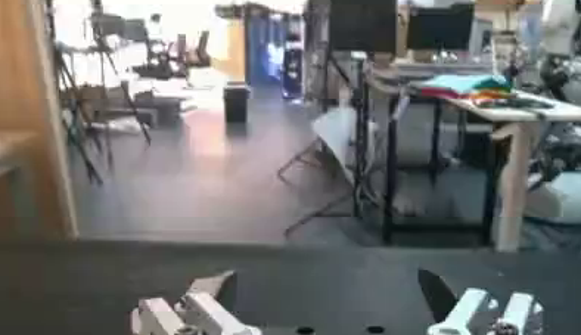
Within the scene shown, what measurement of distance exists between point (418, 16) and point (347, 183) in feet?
5.282

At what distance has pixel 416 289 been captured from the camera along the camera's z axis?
49.0 centimetres

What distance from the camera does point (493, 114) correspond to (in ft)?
4.665

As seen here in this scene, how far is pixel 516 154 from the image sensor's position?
1.567 meters

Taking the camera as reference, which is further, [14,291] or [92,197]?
[92,197]

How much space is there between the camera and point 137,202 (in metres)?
2.981

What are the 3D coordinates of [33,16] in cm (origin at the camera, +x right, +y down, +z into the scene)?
(-51.4, -30.1, 97.1)

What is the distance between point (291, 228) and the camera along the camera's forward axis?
253.6 cm

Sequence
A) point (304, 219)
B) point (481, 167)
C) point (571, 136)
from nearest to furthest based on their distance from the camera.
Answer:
point (571, 136) → point (304, 219) → point (481, 167)

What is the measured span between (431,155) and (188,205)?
1.755 meters

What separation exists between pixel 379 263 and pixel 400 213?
7.487 feet

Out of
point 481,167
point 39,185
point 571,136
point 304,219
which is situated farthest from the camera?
point 481,167

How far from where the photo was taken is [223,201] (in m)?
2.985

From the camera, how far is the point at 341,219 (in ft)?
8.690

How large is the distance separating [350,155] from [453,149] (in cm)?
118.0

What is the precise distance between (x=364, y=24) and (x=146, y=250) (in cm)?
178.5

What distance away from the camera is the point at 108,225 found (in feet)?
8.737

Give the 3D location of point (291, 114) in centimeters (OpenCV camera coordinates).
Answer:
(1.5, -62.5, 568.4)

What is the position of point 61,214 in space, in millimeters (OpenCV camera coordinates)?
(-522, 107, 1112)

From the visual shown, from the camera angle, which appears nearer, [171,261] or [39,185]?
[171,261]

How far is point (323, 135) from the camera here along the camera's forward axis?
3.252 metres

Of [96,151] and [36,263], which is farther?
[96,151]

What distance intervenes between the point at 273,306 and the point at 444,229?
2.171 meters
